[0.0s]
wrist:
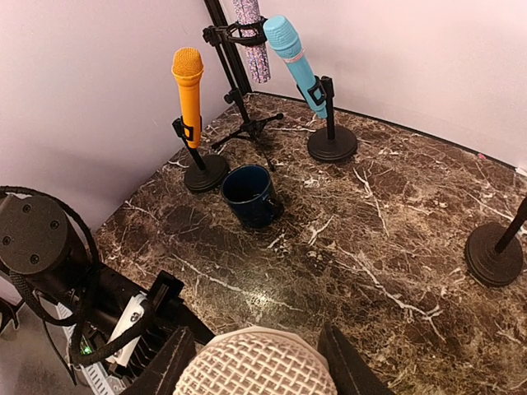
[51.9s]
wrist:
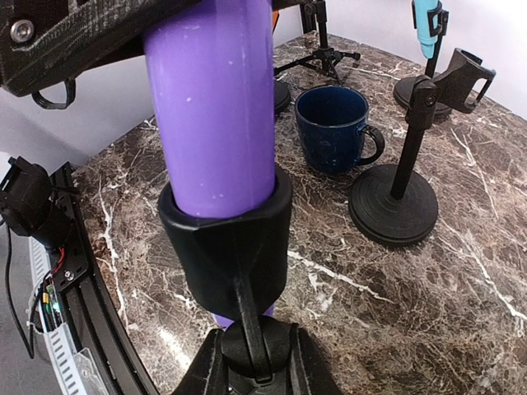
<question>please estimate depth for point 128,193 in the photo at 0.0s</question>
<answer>Measured from the camera, point 128,193 in the photo at 0.0s is 74.9 cm away.</answer>
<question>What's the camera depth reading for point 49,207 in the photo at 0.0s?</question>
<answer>The range from the camera to point 49,207 in the photo at 0.0s is 15.5 cm.</answer>
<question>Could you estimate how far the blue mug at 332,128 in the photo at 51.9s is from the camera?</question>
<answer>The blue mug at 332,128 in the photo at 51.9s sits 28.9 cm from the camera.</answer>
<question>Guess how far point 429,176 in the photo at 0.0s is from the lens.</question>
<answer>Point 429,176 in the photo at 0.0s has a depth from the camera of 47.7 cm.</answer>
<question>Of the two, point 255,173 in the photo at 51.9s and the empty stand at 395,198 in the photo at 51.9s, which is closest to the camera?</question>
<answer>Looking at point 255,173 in the photo at 51.9s and the empty stand at 395,198 in the photo at 51.9s, what sits nearer the lens is point 255,173 in the photo at 51.9s.</answer>
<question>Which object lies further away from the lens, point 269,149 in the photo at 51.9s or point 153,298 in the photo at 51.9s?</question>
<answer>From the camera's viewpoint, the farther of point 269,149 in the photo at 51.9s and point 153,298 in the photo at 51.9s is point 153,298 in the photo at 51.9s.</answer>
